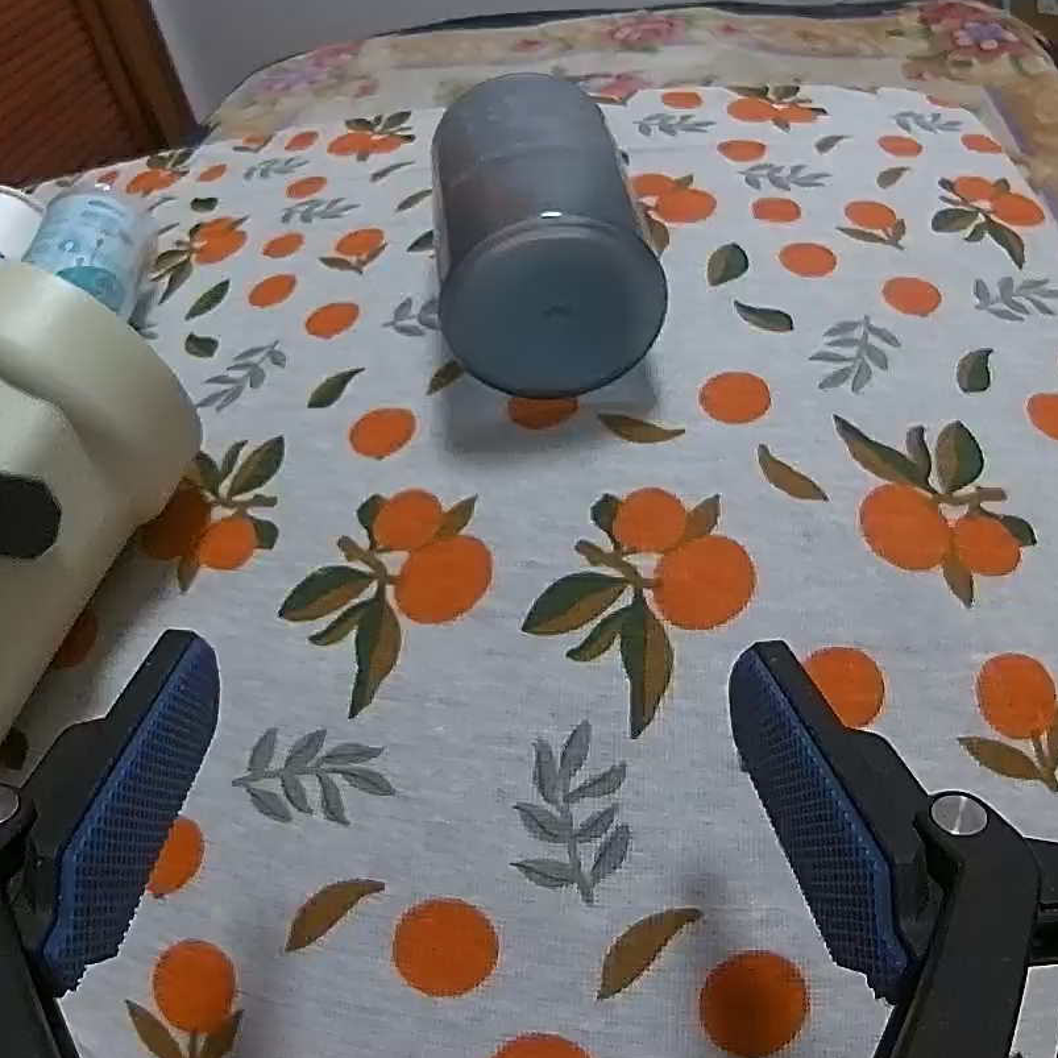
Moving the orange-print cloth at (x=759, y=609) over to the blue-grey tumbler requires a horizontal shift in the frame to the left.
The answer for where the blue-grey tumbler is vertically in the image relative to the orange-print cloth at (x=759, y=609) is up.
